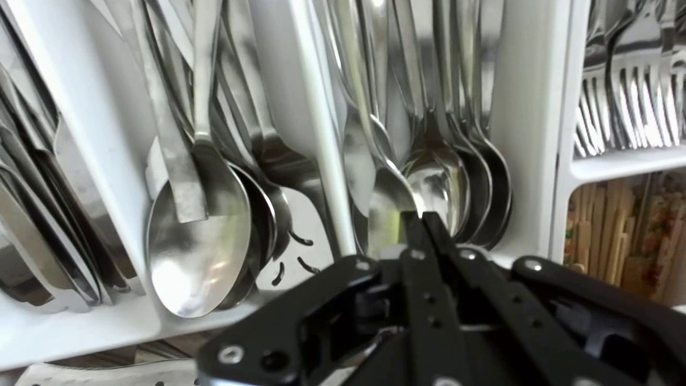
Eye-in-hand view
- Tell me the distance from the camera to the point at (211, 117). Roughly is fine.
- 21 centimeters.
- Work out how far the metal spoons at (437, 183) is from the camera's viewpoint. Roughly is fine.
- 24 centimeters.
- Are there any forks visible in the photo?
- Yes, there are forks in the upper right of the photo.
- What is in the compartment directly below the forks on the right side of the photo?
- Thin, light brown sticks that appear to be wooden are in the compartment below the forks.
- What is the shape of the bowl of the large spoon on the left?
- The bowl of the large spoon is oval.
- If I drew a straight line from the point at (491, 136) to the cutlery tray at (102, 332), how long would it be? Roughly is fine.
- 28 centimeters.
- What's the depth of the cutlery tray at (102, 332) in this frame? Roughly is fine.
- 25 centimeters.
